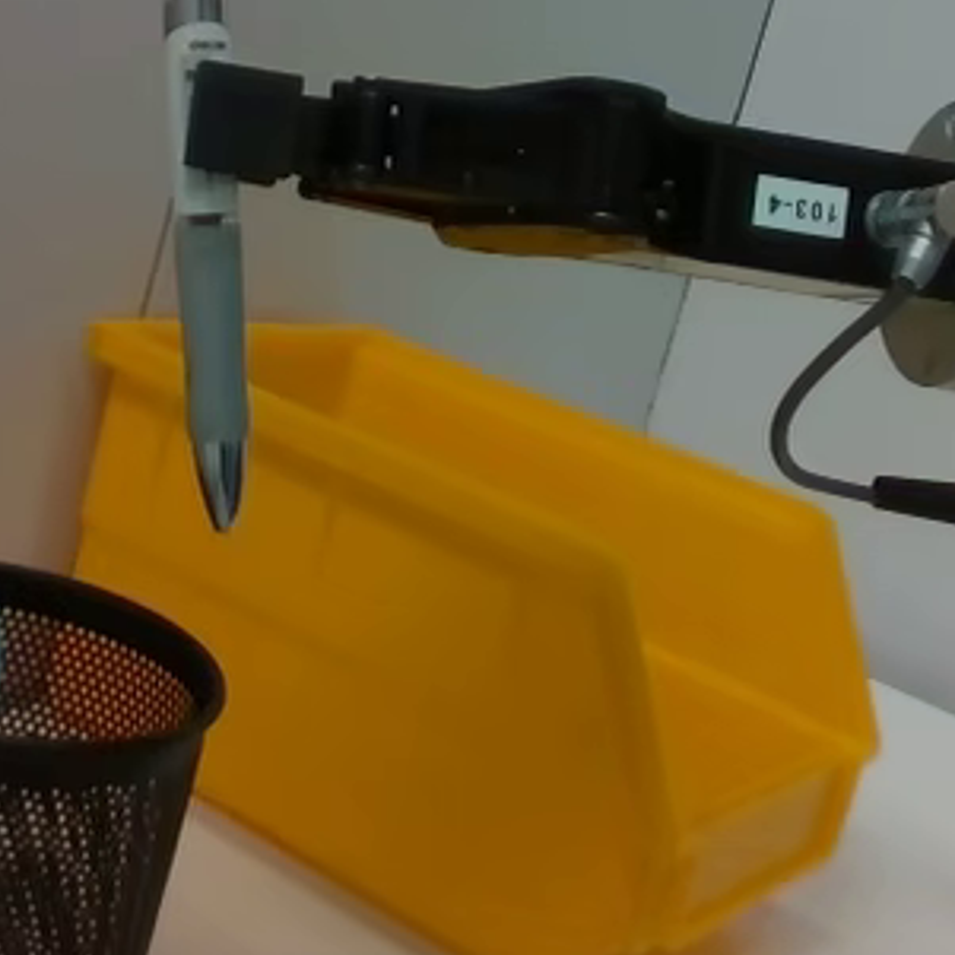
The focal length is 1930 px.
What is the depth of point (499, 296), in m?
0.77
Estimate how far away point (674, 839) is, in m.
0.46
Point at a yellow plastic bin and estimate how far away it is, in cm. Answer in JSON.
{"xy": [550, 696], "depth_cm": 47.7}
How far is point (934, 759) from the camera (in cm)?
76.7
